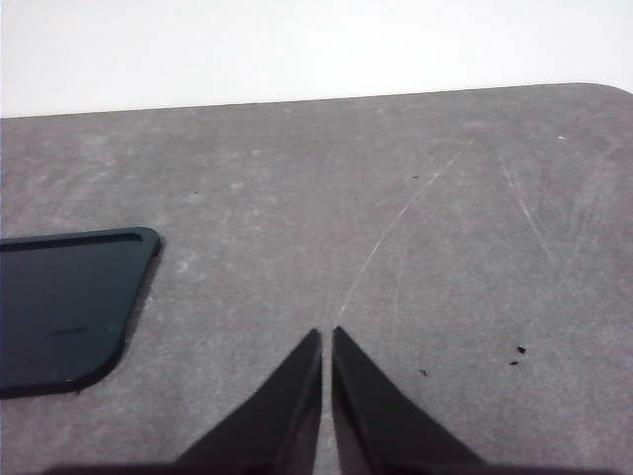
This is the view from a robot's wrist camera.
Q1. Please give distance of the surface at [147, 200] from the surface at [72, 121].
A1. Roughly 0.307 m.

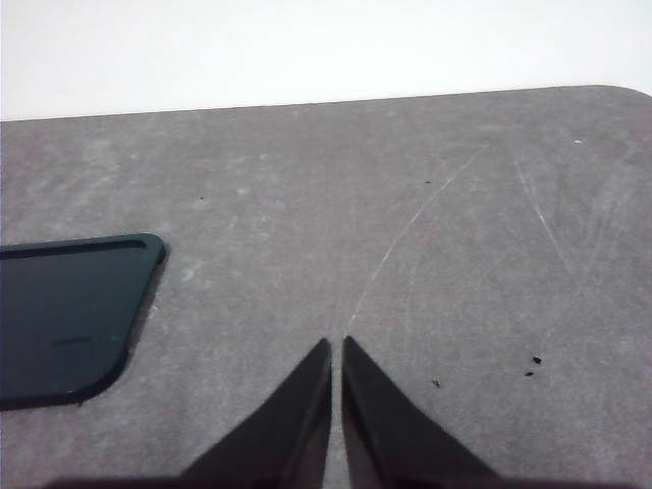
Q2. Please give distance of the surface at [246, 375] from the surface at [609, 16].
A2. Roughly 0.702 m.

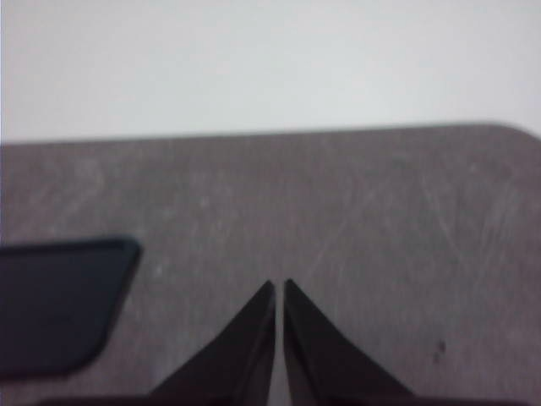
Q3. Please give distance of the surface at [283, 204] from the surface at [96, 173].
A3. Roughly 0.288 m.

